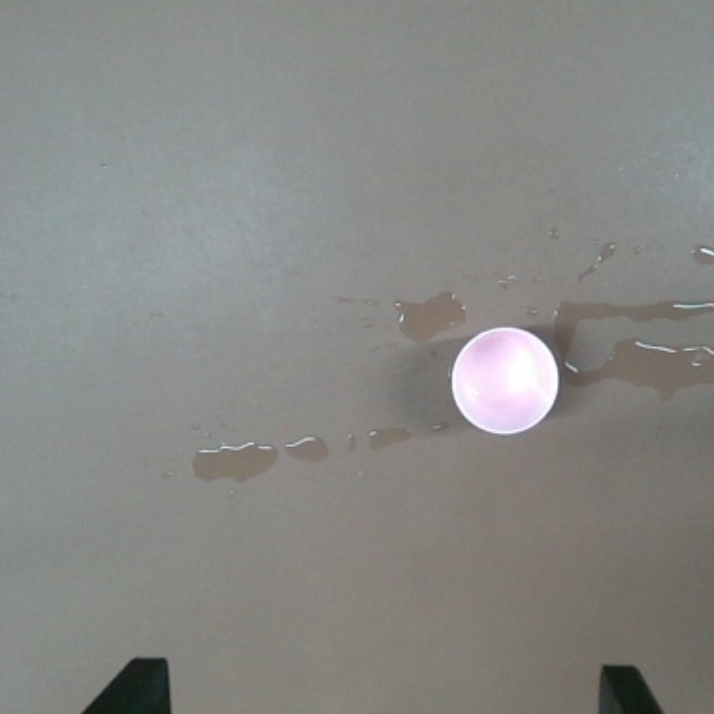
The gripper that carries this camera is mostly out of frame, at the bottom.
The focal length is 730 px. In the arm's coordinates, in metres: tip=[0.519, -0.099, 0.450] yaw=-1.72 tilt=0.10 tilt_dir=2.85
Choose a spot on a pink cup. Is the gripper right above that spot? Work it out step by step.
Pink cup: at (503, 375)
Where the gripper would land: (427, 404)
Error right in the picture ≈ 0.059 m
Error up in the picture ≈ 0.031 m
Picture right, in the arm's axes = (cos(yaw), sin(yaw)) = (cos(-1.72), sin(-1.72)) = (-0.149, -0.989)
Picture up, in the arm's axes = (-sin(yaw), cos(yaw)) = (0.989, -0.149)
Move = error right × picture right + error up × picture up = 0.059 × (-0.149, -0.989) + 0.031 × (0.989, -0.149) = (0.022, -0.063) m
Goal = tip + move = (0.519, -0.099) + (0.022, -0.063) = (0.541, -0.162) m
Distance to move = √(0.022² + (-0.063)²) = 0.067 m
Lined up (within 0.02 m)? 0.067 ≥ 0.02, so no
